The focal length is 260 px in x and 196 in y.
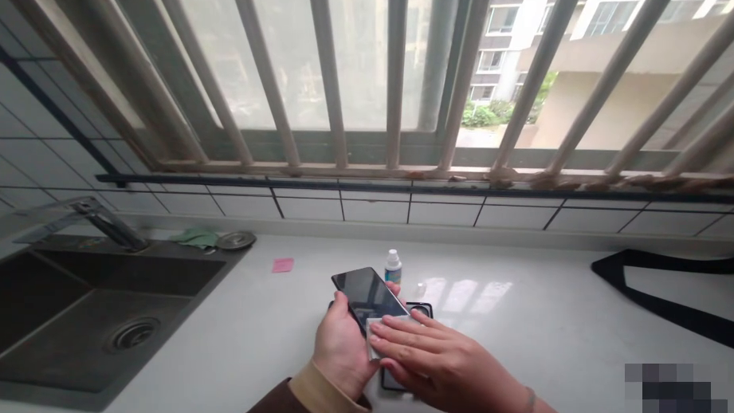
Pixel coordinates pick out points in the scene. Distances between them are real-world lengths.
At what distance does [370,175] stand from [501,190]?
0.854 feet

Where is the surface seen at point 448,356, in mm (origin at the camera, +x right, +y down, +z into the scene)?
(80, 194, 218)

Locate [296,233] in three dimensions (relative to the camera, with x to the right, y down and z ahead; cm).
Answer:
(-17.5, 9.1, 64.1)

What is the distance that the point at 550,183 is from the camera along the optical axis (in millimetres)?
479

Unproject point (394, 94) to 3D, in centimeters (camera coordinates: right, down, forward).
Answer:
(4.3, -22.6, 43.9)

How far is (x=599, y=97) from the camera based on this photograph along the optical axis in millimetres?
403

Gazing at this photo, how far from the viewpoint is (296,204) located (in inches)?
23.56

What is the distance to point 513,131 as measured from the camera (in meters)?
0.451

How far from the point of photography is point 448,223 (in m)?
0.573

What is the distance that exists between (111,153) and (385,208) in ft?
1.902

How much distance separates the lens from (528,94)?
1.360 feet

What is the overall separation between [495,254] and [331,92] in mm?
571

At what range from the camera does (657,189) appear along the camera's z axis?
460 mm

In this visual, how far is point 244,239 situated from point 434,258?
1.632 feet

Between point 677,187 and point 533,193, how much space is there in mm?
239

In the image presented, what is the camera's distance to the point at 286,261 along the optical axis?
54.7 centimetres

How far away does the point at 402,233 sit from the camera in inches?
24.15
